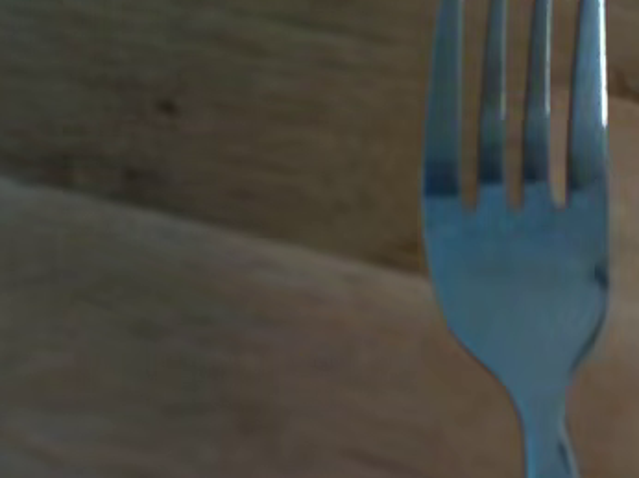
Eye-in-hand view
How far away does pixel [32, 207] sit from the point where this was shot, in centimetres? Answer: around 24.1 centimetres
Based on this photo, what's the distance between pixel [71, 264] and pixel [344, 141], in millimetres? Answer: around 65 millimetres
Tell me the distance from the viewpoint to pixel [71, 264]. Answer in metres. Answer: around 0.239 metres
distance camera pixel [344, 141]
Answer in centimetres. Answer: around 24.2 centimetres
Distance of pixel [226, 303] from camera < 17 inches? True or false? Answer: true
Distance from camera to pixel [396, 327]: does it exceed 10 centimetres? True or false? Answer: true
